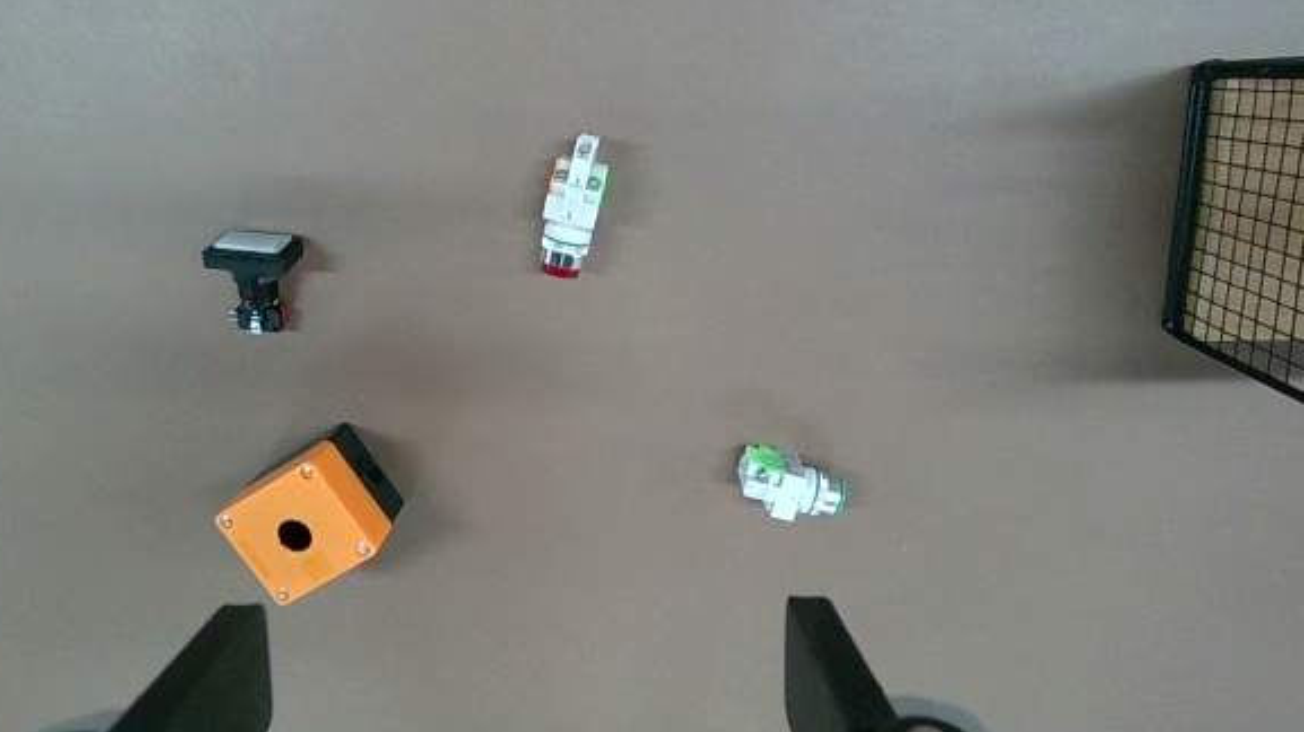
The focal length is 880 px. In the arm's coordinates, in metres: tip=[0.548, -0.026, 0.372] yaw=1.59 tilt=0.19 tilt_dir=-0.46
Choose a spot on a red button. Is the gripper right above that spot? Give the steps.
Red button: pixel (575, 199)
Where the gripper would land: (625, 232)
Offset right in the picture: about -0.027 m
Offset up in the picture: about 0.025 m
Picture right, in the arm's axes = (cos(yaw), sin(yaw)) = (cos(1.59), sin(1.59)) = (-0.019, 1.000)
Picture up, in the arm's axes = (-sin(yaw), cos(yaw)) = (-1.000, -0.019)
Move = offset right * picture right + offset up * picture up = -0.027 * (-0.019, 1.000) + 0.025 * (-1.000, -0.019) = (-0.024, -0.027) m
Goal = tip + move = (0.548, -0.026) + (-0.024, -0.027) = (0.524, -0.053) m
Distance to move = sqrt((-0.024)^2 + (-0.027)^2) = 0.036 m
Lined up (within 0.02 m)? 0.036 >= 0.02, so no
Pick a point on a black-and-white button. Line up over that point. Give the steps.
Black-and-white button: pixel (251, 276)
Where the gripper would land: (625, 232)
Offset right in the picture: about -0.220 m
Offset up in the picture: about -0.020 m
Picture right, in the arm's axes = (cos(yaw), sin(yaw)) = (cos(1.59), sin(1.59)) = (-0.019, 1.000)
Picture up, in the arm's axes = (-sin(yaw), cos(yaw)) = (-1.000, -0.019)
Move = offset right * picture right + offset up * picture up = -0.220 * (-0.019, 1.000) + (-0.020) * (-1.000, -0.019) = (0.024, -0.220) m
Goal = tip + move = (0.548, -0.026) + (0.024, -0.220) = (0.572, -0.246) m
Distance to move = sqrt(0.024^2 + (-0.220)^2) = 0.221 m
Lined up already (within 0.02 m)? 0.221 >= 0.02, so no
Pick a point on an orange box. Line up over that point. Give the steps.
Orange box: pixel (310, 513)
Where the gripper would land: (625, 232)
Offset right in the picture: about -0.187 m
Offset up in the picture: about -0.159 m
Picture right, in the arm's axes = (cos(yaw), sin(yaw)) = (cos(1.59), sin(1.59)) = (-0.019, 1.000)
Picture up, in the arm's axes = (-sin(yaw), cos(yaw)) = (-1.000, -0.019)
Move = offset right * picture right + offset up * picture up = -0.187 * (-0.019, 1.000) + (-0.159) * (-1.000, -0.019) = (0.163, -0.184) m
Goal = tip + move = (0.548, -0.026) + (0.163, -0.184) = (0.711, -0.210) m
Distance to move = sqrt(0.163^2 + (-0.184)^2) = 0.246 m
Lined up already (within 0.02 m)? 0.246 >= 0.02, so no
